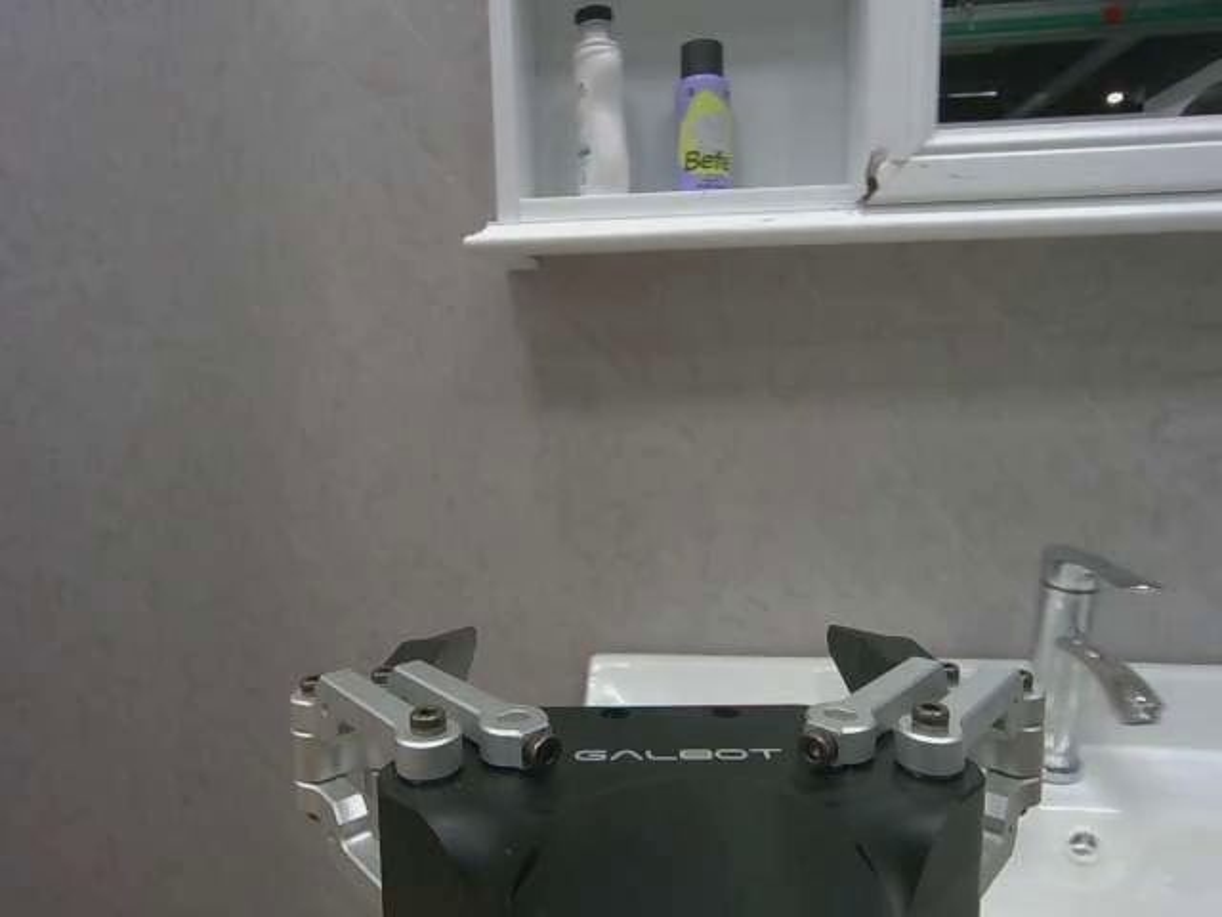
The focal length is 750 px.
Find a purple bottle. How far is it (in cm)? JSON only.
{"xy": [707, 123], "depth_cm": 56.8}
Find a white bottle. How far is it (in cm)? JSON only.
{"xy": [596, 58], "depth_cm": 57.6}
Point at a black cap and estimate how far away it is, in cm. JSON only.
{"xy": [701, 52], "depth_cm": 57.9}
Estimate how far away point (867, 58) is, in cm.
52.9
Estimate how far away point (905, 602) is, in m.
0.684
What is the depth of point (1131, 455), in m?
0.644
